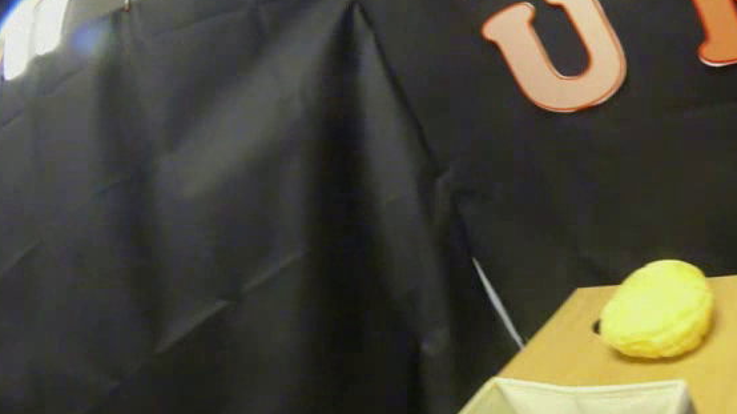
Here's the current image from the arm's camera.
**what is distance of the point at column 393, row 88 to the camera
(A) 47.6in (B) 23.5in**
(A) 47.6in

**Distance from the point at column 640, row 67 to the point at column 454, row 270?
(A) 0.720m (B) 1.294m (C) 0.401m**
(A) 0.720m

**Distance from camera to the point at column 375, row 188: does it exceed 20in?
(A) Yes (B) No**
(A) Yes

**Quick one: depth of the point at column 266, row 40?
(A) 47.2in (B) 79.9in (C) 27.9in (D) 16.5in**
(A) 47.2in

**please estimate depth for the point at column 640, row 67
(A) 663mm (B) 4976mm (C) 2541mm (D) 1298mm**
(A) 663mm

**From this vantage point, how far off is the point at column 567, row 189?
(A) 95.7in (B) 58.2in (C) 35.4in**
(C) 35.4in

